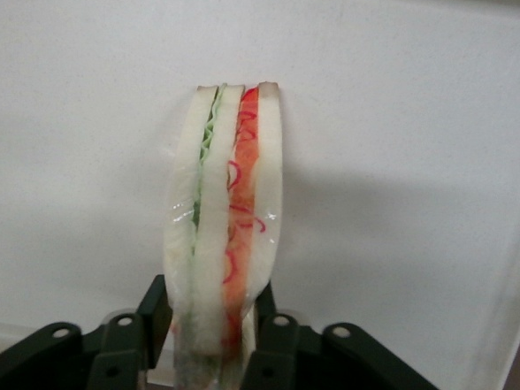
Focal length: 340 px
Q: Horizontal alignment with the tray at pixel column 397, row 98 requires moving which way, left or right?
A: right
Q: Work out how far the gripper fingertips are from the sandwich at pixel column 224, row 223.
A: 4.4 cm
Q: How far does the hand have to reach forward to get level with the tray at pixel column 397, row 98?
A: 4.7 cm
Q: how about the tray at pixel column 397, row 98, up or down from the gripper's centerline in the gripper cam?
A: up
